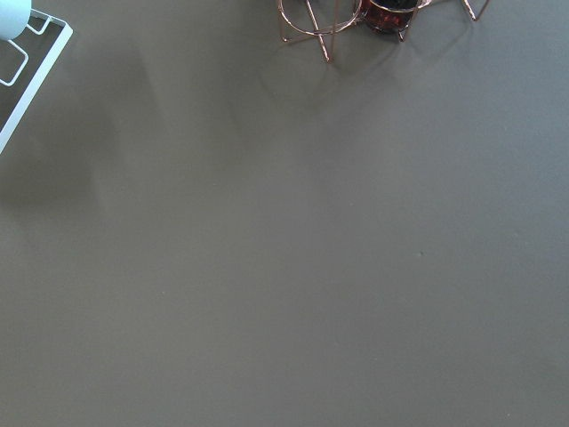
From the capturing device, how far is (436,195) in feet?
1.431

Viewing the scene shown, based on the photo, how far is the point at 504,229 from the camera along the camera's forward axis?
0.425 meters

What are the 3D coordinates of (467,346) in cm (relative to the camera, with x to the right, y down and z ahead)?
(17.7, 12.7, 40.1)

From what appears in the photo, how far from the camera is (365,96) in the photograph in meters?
0.465

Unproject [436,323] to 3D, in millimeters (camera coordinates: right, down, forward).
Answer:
(150, 106, 407)

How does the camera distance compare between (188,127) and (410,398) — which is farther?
(188,127)

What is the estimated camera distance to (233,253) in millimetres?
433

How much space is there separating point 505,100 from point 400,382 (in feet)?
1.056

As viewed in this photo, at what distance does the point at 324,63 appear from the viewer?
1.563 feet

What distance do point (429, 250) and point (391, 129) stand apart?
0.138 metres

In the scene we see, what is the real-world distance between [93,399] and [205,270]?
165 mm

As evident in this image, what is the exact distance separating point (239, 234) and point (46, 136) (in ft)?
0.830

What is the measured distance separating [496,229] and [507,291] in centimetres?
6.2

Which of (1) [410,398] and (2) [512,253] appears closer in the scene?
(1) [410,398]

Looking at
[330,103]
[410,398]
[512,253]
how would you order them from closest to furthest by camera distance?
[410,398]
[512,253]
[330,103]

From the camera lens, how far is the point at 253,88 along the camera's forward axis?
474 millimetres

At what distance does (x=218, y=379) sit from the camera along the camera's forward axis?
1.330 feet

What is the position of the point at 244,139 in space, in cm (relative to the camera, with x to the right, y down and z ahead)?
(-4.5, -8.5, 46.1)

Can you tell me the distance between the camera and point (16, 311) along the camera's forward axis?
430 mm

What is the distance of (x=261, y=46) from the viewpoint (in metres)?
0.485

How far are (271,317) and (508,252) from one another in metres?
0.249

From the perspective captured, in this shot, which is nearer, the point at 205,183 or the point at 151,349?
the point at 151,349

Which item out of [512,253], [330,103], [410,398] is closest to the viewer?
[410,398]
